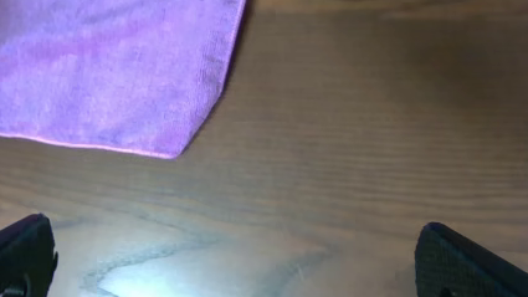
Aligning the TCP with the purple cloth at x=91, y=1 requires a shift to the left.
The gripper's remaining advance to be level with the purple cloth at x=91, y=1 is 28.9 centimeters.
